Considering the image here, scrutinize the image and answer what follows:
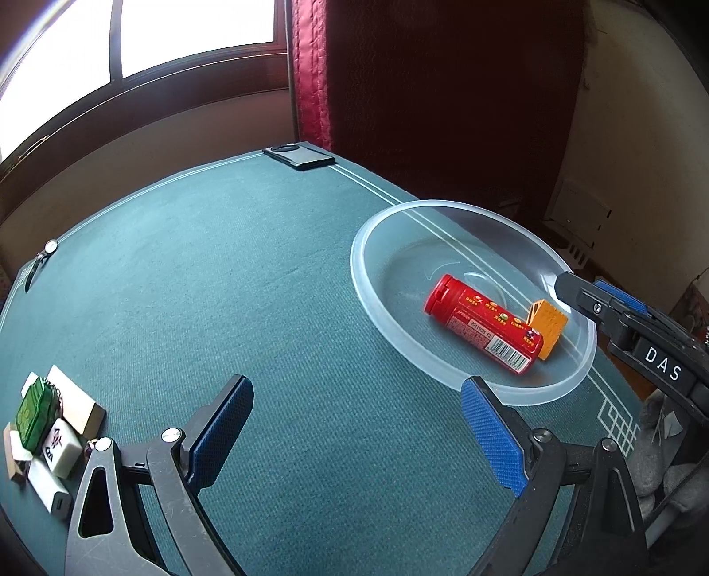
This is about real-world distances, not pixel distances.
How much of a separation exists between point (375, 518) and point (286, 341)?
12.9cm

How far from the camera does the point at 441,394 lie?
0.165 m

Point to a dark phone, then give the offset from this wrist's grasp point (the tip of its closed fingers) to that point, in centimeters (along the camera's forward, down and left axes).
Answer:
[299, 156], offset (30.3, -29.1, 9.8)

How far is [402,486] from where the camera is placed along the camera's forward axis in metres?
0.125

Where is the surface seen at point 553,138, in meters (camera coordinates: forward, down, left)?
(0.993, -0.879, -1.078)

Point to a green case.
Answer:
(36,412)

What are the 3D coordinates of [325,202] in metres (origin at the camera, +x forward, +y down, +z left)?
(0.326, -0.123, 0.038)

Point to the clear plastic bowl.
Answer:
[576,381]

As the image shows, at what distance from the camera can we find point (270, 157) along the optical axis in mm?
460

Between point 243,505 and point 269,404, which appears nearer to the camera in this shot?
point 243,505

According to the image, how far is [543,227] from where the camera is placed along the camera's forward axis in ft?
5.181

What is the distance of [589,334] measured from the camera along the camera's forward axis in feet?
0.536

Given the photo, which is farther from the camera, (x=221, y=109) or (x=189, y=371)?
(x=221, y=109)

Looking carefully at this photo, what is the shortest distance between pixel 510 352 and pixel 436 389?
0.058 meters

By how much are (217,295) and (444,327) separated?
18.6cm

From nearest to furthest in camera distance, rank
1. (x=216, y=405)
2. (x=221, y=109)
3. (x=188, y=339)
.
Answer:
(x=216, y=405)
(x=188, y=339)
(x=221, y=109)

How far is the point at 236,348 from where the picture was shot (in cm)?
17.9

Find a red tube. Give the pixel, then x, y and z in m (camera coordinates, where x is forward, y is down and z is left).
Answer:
[483,328], at (0.174, 0.019, -0.089)

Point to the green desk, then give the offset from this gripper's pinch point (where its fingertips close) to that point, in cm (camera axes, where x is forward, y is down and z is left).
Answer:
[222,288], offset (8.6, -4.5, 11.4)

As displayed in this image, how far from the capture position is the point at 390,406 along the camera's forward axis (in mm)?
159

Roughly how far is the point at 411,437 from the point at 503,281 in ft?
0.606

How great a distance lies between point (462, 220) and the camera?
0.290 metres
